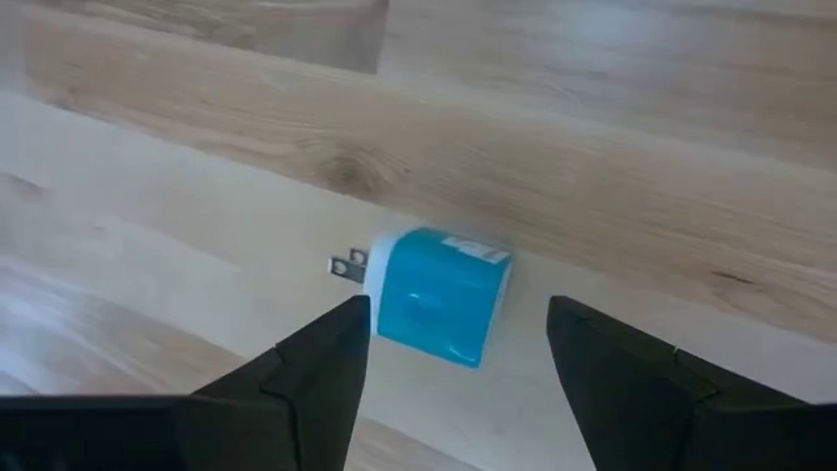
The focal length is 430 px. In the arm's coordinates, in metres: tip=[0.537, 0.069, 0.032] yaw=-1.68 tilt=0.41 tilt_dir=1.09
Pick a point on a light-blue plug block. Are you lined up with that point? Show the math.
Light-blue plug block: pixel (438, 293)
Where the gripper would land: (471, 296)
Offset right in the picture ≈ -0.009 m
Offset up in the picture ≈ 0.000 m
Picture right, in the arm's axes = (cos(yaw), sin(yaw)) = (cos(-1.68), sin(-1.68)) = (-0.109, -0.994)
Picture up, in the arm's axes = (-sin(yaw), cos(yaw)) = (0.994, -0.109)
Move = offset right × picture right + offset up × picture up = -0.009 × (-0.109, -0.994) + 0.000 × (0.994, -0.109) = (0.001, 0.009) m
New position = tip + move = (0.537, 0.069) + (0.001, 0.009) = (0.538, 0.078) m
Distance to move = √(0.001² + 0.009²) = 0.009 m
Lined up (within 0.02 m)? 0.009 < 0.02, so yes
